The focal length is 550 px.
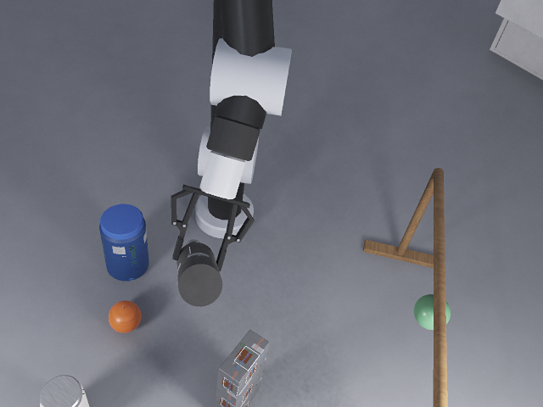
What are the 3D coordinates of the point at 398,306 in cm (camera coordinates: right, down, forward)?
(26.0, 21.2, 113.4)

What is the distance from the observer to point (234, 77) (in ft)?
2.546

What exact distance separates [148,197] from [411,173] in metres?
0.669

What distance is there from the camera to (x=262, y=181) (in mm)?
1337

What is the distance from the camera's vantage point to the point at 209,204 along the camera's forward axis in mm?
1190

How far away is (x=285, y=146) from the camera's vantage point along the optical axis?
1434mm

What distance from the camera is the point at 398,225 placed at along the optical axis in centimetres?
128.9

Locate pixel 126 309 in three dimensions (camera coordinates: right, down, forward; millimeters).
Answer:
(-266, 194, 993)

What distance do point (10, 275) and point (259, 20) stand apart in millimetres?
714

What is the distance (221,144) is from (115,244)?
339mm

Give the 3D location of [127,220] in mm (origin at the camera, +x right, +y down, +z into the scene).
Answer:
(-270, 31, 1015)

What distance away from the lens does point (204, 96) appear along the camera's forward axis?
1.542 metres

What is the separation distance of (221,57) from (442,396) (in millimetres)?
549

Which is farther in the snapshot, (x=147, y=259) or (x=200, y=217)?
(x=200, y=217)

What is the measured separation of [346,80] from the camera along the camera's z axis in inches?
65.88

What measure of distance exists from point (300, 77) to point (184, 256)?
3.263ft

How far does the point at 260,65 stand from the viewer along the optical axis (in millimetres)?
774

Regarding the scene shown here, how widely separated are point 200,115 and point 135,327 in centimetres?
67.3

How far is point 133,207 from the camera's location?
40.86 inches
